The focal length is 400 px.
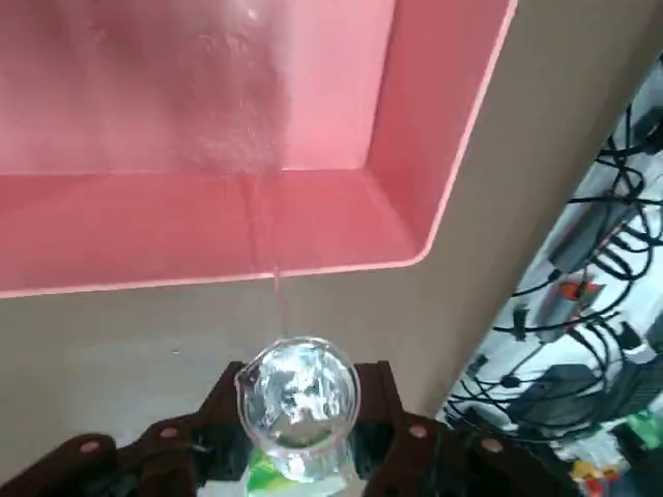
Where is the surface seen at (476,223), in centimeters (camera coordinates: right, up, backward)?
(13.9, 2.9, -39.2)

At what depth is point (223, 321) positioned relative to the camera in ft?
1.314

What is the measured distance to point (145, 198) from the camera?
26.0cm

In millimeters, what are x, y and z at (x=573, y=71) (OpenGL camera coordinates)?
(183, 139, -305)

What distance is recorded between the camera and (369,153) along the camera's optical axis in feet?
1.003

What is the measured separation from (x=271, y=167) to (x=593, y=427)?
1.083 m

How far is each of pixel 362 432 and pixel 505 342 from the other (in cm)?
52.8

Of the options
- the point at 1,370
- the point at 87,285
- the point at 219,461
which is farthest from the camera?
the point at 1,370

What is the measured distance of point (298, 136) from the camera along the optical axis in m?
0.284

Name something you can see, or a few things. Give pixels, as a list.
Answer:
- tilted beaker (300,395)

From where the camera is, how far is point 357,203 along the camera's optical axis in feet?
0.932

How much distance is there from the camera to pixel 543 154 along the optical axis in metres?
0.353

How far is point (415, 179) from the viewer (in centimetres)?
24.1

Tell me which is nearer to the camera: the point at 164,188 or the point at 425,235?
the point at 425,235

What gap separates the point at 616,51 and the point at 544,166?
99 mm

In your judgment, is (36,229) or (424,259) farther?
(424,259)

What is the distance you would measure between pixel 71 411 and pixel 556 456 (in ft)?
3.668

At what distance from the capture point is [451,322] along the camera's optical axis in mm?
502
